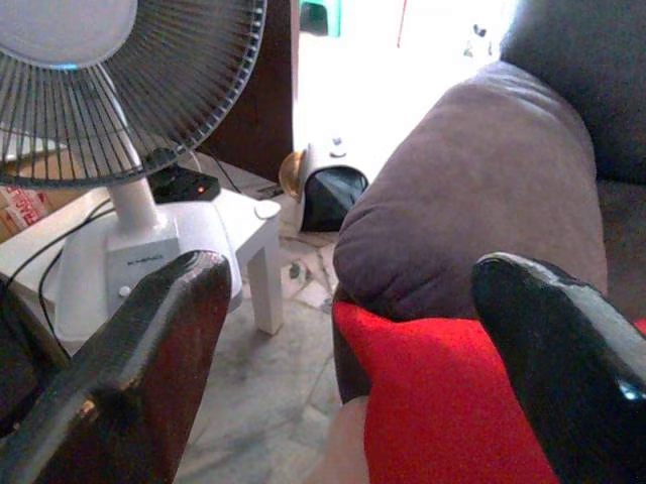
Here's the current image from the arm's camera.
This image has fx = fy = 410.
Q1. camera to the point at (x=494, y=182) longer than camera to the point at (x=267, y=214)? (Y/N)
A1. N

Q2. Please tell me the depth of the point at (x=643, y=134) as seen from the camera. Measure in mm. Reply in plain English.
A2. 617 millimeters or so.

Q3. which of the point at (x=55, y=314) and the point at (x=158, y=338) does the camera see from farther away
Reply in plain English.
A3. It's the point at (x=55, y=314).

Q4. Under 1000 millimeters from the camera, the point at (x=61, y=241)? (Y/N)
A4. Y

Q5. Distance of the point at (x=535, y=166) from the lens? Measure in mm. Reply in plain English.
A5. Maybe 429 millimeters.

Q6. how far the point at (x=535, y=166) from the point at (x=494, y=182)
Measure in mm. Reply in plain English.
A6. I get 78 millimeters.

